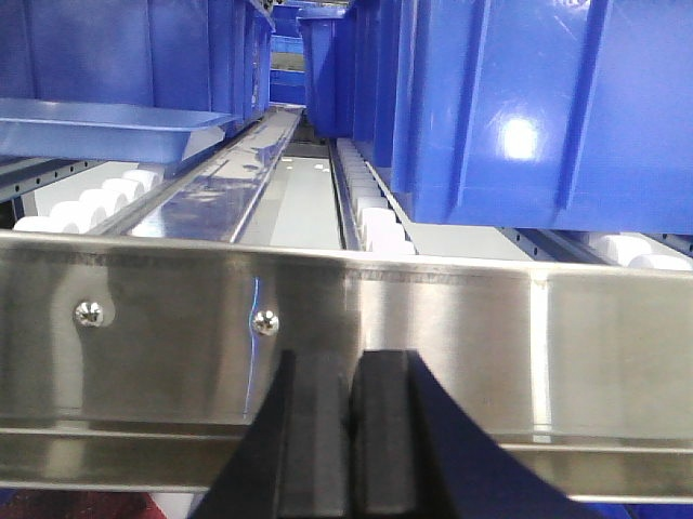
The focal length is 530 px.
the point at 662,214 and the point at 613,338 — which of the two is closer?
the point at 613,338

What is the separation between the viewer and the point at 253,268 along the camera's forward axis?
7.53 inches

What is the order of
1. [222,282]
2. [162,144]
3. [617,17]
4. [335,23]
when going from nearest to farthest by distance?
1. [222,282]
2. [617,17]
3. [162,144]
4. [335,23]

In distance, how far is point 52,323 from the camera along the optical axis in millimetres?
189

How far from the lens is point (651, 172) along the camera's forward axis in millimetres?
314

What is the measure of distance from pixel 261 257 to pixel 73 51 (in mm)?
531

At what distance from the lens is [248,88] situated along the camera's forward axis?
2.540ft

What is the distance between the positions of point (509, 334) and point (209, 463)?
121 millimetres

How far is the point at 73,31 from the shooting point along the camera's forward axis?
58.8cm

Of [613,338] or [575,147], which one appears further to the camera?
[575,147]

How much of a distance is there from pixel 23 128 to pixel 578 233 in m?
0.39

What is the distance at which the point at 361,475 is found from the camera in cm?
8.1

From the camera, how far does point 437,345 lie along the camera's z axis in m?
0.19

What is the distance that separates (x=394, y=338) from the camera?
190mm

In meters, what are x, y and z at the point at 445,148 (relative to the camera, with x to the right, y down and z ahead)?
(0.055, -0.051, 0.296)

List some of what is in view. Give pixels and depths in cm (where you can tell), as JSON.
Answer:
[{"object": "steel lip", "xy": [433, 334], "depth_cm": 19.3}, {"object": "shiny steel divider rail", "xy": [233, 180]}]

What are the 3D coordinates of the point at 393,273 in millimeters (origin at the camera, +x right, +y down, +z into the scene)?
(17, 12, 195)
